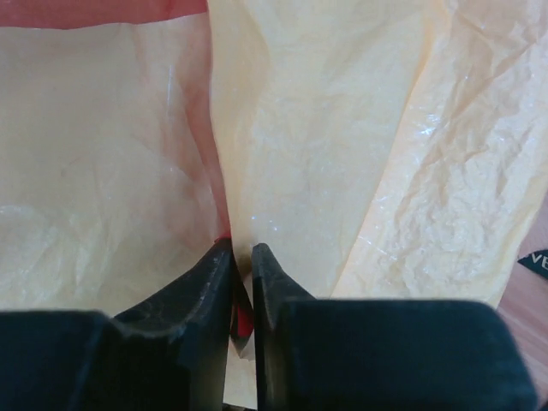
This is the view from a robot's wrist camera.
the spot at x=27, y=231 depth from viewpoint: 5.7 inches.
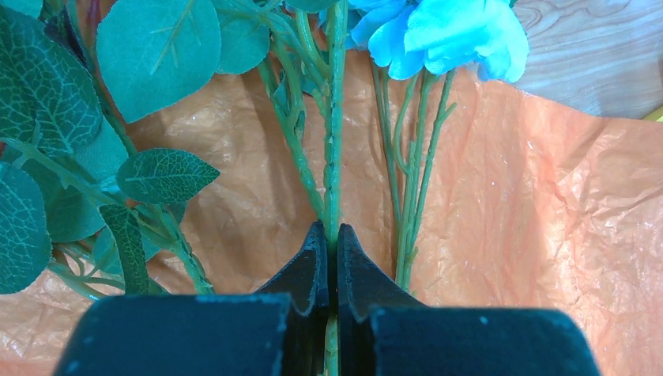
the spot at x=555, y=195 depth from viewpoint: 7.9 inches.
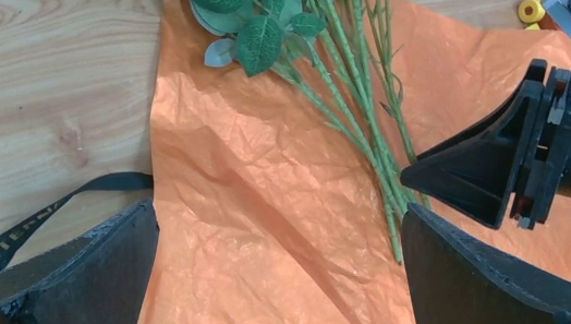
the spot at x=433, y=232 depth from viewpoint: 4.7 inches.
